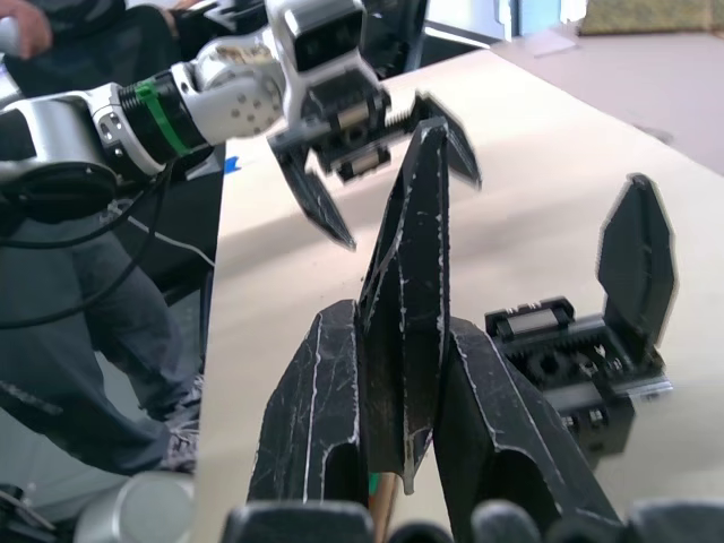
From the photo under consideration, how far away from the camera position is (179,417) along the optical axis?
1.067m

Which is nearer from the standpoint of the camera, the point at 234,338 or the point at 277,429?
the point at 277,429

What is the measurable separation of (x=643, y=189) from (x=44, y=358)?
0.927 m

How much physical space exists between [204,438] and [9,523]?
1.247 ft

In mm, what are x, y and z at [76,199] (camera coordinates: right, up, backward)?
(-193, 50, -290)

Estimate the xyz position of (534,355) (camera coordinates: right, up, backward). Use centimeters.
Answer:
(6.6, -3.2, -17.6)

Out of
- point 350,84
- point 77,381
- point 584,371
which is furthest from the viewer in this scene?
point 77,381

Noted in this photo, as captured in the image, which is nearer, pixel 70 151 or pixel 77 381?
pixel 70 151

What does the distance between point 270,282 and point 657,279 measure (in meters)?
0.275

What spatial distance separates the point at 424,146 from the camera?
71mm

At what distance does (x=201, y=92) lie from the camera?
1.015 ft

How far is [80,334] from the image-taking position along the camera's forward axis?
2.778 feet

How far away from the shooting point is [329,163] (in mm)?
281

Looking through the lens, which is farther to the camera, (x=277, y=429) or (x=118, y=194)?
(x=118, y=194)

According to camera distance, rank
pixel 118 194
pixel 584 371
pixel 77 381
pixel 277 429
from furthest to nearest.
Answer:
pixel 77 381
pixel 118 194
pixel 584 371
pixel 277 429

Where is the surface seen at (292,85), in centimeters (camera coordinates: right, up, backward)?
(-4.5, 11.4, -26.7)

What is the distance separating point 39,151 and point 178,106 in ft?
0.295

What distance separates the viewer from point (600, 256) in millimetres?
161

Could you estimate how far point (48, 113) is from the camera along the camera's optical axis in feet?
0.915

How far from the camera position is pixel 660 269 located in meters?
0.138

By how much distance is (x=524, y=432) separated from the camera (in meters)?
0.060

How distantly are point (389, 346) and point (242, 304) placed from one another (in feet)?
0.943

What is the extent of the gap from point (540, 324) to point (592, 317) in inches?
0.81
